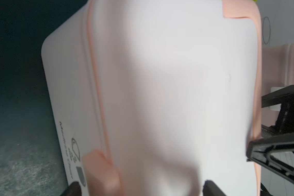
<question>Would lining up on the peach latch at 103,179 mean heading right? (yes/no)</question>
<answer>No</answer>
